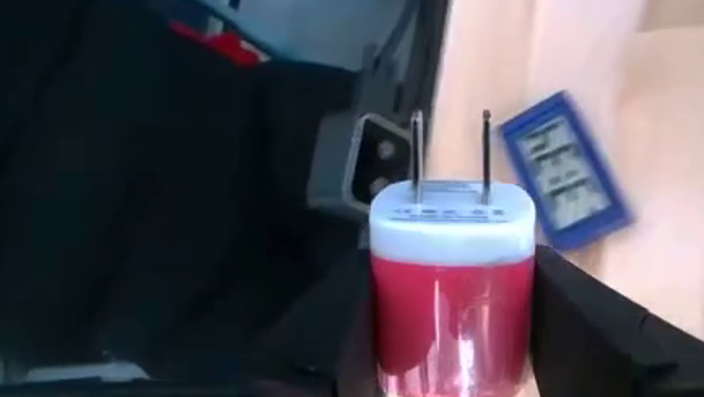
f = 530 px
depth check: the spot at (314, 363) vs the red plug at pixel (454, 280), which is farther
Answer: the red plug at pixel (454, 280)
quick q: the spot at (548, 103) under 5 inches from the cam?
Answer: no
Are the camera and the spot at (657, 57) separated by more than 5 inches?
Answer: yes
